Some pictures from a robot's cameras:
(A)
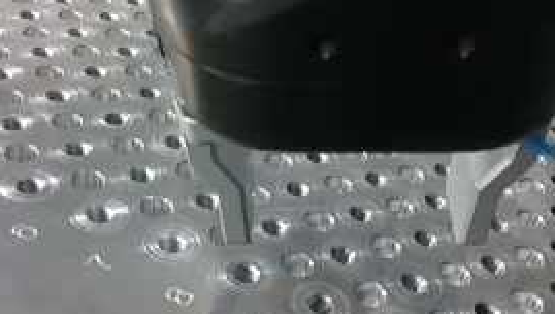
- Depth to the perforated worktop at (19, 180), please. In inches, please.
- From the viewpoint of this photo, the perforated worktop at (19, 180) is 6.5 in away.
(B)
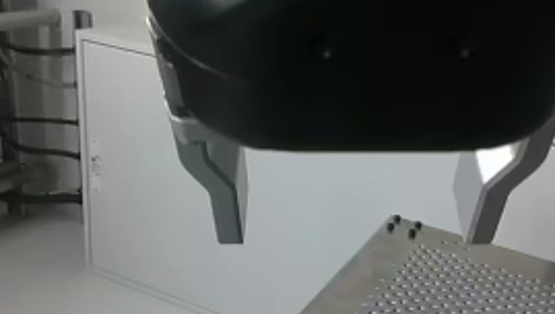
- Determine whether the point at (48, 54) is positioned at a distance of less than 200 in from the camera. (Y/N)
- Y.
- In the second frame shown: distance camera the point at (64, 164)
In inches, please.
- The depth of the point at (64, 164) is 82.4 in.
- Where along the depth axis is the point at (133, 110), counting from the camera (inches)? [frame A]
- The z-distance from the camera to the point at (133, 110) is 8.0 in.
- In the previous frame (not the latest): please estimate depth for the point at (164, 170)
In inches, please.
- The estimated depth of the point at (164, 170) from the camera is 7.1 in.
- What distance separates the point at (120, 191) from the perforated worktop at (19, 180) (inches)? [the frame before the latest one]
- The point at (120, 191) and the perforated worktop at (19, 180) sit about 1.0 in from each other.
